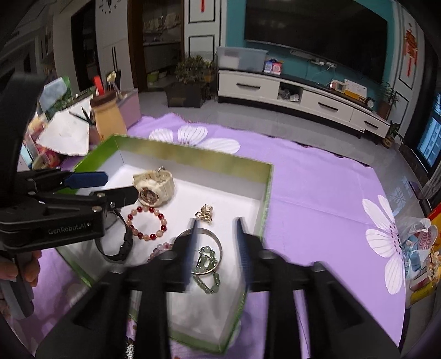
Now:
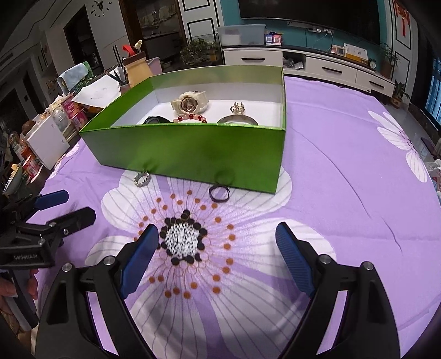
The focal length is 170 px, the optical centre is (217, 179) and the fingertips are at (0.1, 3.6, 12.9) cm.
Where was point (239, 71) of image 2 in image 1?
[216, 157]
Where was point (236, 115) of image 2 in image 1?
[198, 229]
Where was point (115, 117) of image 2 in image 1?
[72, 193]
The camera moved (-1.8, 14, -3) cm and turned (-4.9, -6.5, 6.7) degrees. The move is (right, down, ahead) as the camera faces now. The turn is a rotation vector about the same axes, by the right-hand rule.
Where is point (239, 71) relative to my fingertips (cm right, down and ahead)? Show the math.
In image 1: (216, 157)
Lens distortion: too large to triangulate
Depth by eye ≈ 25.0 cm
Right of the camera ≈ 3.7 cm
Down from the camera ≈ -18.8 cm
From the fingertips = (right, down, depth) − fingertips = (3.7, -18.8, 25.0) − (0.1, 3.6, 12.9) = (3.6, -22.4, 12.1) cm
Between the fingers? no
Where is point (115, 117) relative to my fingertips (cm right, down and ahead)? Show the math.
In image 1: (72, 193)
Lens distortion: too large to triangulate
Depth by eye ≈ 24.9 cm
Right of the camera ≈ -18.4 cm
Down from the camera ≈ -11.1 cm
From the fingertips = (right, down, depth) − fingertips = (-18.4, -11.1, 24.9) − (0.1, 3.6, 12.9) = (-18.5, -14.7, 12.0) cm
Between the fingers? no
